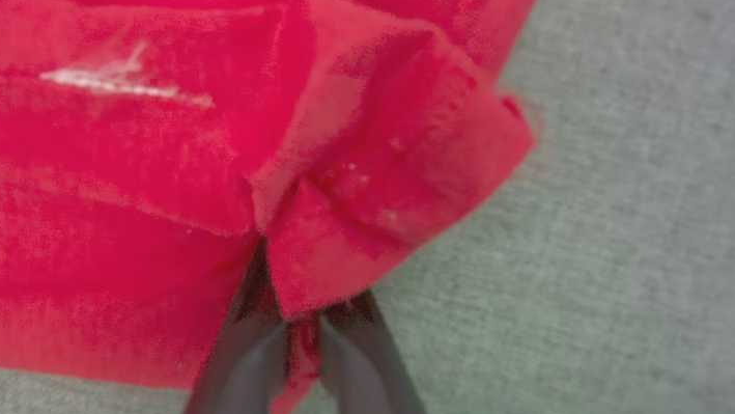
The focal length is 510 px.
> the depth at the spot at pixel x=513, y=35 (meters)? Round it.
Somewhere near 0.10 m.
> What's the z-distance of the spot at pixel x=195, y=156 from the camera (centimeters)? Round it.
8 cm, roughly.
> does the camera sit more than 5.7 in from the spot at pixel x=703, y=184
no
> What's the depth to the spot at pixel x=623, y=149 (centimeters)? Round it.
The depth is 10 cm.
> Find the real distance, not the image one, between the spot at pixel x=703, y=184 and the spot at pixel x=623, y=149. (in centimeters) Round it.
About 2 cm.
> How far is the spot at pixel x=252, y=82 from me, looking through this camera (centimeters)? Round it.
The spot at pixel x=252, y=82 sits about 8 cm away.
